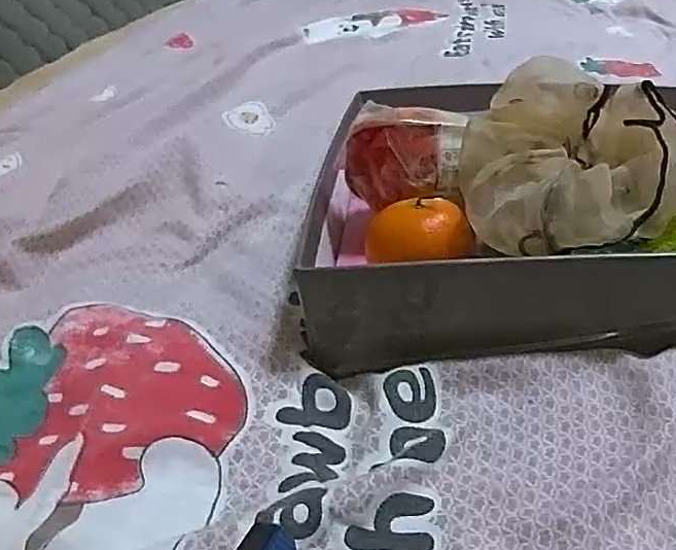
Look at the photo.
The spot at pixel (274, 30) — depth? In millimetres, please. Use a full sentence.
Relative to the camera, the spot at pixel (274, 30) sits at a depth of 645 millimetres.
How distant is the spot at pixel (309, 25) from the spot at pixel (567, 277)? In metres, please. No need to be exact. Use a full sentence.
A string stretched from the spot at pixel (567, 277) to the spot at pixel (309, 25) would measure 0.55 metres.
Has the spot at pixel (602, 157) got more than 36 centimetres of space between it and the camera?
no
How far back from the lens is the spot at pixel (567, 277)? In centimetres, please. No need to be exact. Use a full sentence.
Relative to the camera, the spot at pixel (567, 277) sits at a depth of 18 centimetres.
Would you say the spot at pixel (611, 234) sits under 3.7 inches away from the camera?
no
